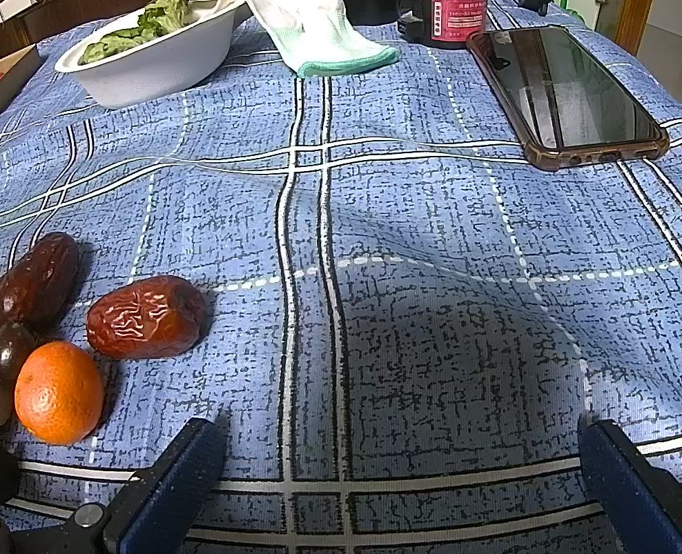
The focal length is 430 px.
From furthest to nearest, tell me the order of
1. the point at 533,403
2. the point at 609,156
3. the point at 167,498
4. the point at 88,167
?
the point at 88,167
the point at 609,156
the point at 533,403
the point at 167,498

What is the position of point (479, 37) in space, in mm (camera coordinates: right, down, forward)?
(90, -170, 252)

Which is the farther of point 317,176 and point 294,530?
point 317,176

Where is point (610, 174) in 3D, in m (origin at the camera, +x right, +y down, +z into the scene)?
(0.121, -0.049, 0.162)

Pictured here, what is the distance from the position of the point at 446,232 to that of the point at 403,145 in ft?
0.182

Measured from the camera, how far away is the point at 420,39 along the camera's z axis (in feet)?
0.899

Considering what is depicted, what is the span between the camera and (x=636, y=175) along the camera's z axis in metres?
0.154

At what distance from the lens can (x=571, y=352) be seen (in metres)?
0.104

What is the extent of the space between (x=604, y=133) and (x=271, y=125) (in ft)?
0.550

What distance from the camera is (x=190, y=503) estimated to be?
0.086m

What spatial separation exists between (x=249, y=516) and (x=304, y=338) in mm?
56

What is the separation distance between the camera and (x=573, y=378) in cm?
10.1

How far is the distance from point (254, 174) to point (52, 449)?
139 mm

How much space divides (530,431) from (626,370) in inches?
1.39

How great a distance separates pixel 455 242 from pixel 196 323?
0.305 ft

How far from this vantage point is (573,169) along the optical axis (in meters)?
0.171

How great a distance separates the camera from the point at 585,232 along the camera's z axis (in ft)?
0.474

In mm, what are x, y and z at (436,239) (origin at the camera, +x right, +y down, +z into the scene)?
(34, -14, 151)

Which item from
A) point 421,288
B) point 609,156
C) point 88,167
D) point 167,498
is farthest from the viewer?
point 88,167

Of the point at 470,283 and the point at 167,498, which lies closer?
the point at 167,498

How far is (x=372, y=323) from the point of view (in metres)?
0.126

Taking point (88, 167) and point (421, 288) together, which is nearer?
point (421, 288)

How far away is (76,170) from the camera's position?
0.213 m
